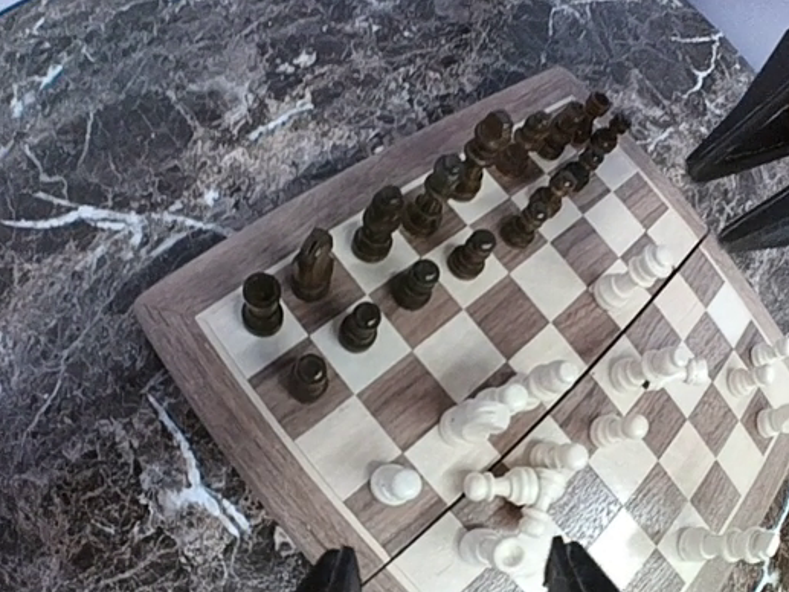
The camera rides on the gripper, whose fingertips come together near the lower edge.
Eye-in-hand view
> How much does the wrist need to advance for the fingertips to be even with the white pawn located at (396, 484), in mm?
74
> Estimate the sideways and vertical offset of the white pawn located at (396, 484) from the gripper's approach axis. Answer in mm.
19 left, then 50 down
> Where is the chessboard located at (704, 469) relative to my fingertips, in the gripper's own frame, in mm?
134 right, then 94 down, then 119 forward
